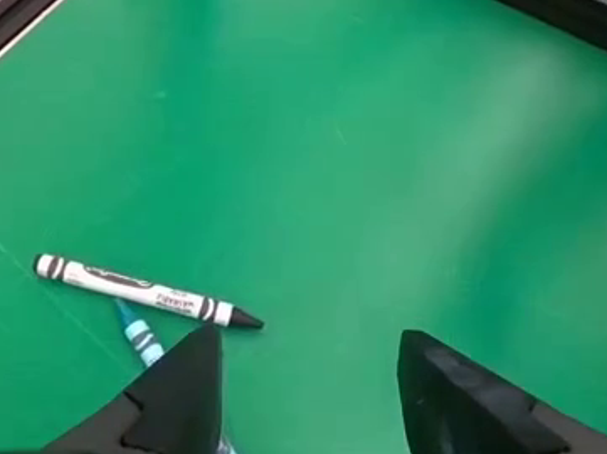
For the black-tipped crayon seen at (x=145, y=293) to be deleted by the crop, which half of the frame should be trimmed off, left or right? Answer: Left
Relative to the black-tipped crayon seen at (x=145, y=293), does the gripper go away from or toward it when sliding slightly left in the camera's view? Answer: Toward
